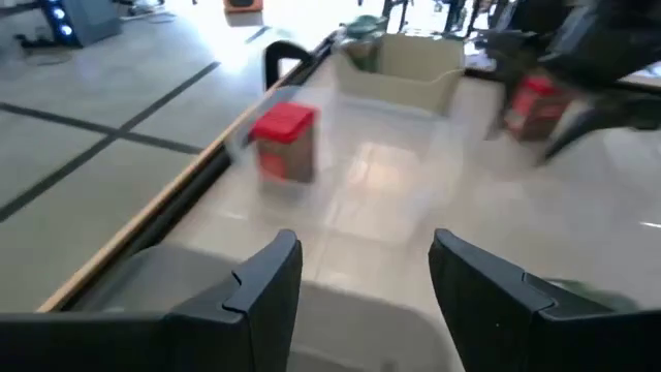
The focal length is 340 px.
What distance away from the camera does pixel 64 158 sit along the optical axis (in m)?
1.570

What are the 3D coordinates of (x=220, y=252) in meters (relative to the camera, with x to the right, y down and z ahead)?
(-0.103, 0.057, 0.305)

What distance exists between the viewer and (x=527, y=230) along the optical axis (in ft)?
1.149

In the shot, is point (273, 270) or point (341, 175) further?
point (341, 175)

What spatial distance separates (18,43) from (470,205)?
11.251 ft

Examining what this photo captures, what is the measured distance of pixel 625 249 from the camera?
33.9cm

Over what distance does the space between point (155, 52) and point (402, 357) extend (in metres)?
2.984

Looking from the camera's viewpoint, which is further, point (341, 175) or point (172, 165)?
point (172, 165)

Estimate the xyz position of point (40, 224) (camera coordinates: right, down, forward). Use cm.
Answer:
(-111.6, 13.2, 126.0)

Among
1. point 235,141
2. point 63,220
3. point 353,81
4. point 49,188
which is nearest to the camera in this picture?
point 235,141

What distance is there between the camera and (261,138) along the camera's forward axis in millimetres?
318

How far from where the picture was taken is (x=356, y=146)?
442 mm

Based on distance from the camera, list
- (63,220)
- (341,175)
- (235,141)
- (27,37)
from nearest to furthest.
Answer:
(235,141), (341,175), (63,220), (27,37)

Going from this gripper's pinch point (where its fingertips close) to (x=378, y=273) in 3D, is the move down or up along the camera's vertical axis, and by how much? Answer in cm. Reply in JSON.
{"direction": "down", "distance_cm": 5.6}

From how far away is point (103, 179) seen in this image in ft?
4.836

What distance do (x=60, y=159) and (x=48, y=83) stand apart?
0.948 meters

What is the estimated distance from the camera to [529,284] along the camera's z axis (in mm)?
68

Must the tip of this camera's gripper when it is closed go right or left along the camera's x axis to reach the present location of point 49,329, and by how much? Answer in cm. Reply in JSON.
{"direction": "left", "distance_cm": 4.1}

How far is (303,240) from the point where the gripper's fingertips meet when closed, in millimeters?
219

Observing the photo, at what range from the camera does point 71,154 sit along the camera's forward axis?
1593 mm

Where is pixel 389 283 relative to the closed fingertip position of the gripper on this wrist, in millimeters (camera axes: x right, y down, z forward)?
(39, 63, 184)

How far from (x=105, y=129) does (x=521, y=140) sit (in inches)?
77.76

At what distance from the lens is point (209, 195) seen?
357mm

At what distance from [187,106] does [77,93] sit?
28.28 inches

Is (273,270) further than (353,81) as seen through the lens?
No

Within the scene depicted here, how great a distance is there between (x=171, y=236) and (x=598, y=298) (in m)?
0.358

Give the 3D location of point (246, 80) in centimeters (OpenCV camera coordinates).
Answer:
(-59.5, -75.0, 227.7)
